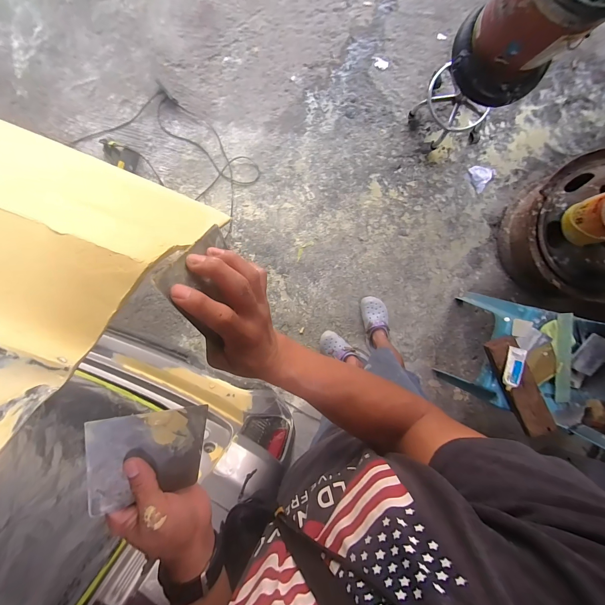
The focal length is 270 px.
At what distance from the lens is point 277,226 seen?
142.1 cm

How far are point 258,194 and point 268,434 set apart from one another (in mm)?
1123

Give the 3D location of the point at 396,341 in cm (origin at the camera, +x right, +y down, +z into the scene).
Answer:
(49.2, 20.3, 142.5)

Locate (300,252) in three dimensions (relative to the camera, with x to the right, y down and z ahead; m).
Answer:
(-0.009, -0.262, 1.424)

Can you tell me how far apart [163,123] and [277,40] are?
2.287ft

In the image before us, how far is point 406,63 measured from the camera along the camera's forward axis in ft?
4.146

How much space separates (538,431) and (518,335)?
341 millimetres

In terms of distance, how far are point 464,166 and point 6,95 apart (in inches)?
96.77

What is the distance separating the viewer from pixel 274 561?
28.8cm

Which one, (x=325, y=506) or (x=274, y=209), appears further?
(x=274, y=209)

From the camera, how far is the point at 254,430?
0.785 meters

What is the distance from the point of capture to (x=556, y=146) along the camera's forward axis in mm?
1183

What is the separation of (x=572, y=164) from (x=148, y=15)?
200.7 cm

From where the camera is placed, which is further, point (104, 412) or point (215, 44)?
point (215, 44)

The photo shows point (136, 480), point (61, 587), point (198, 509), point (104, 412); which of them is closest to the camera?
point (136, 480)

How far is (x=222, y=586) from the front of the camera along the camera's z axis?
0.317 metres

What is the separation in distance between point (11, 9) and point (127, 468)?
240.0 cm

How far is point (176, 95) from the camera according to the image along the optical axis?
1354 millimetres

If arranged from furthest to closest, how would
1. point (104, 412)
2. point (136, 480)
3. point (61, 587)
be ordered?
point (104, 412), point (61, 587), point (136, 480)

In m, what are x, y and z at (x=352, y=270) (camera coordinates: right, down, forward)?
(0.260, -0.165, 1.403)

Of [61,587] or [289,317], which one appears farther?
[289,317]

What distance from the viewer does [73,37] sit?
54.68 inches

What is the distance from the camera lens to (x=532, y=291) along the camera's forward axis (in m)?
1.290
